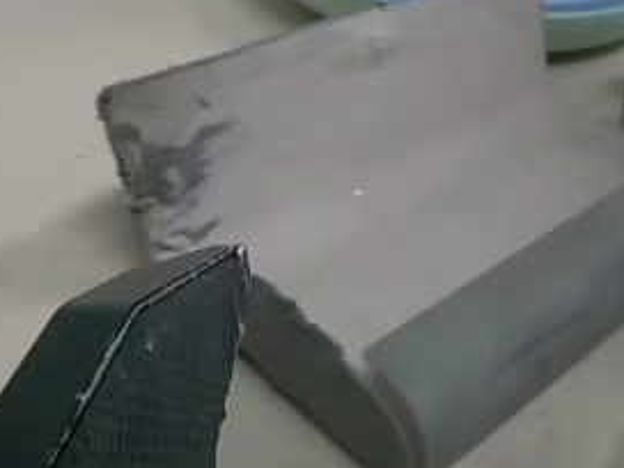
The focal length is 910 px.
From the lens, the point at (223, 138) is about 8.9 in away.
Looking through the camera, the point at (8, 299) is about 8.6 in away.
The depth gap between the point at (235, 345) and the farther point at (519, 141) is 6.4 in.
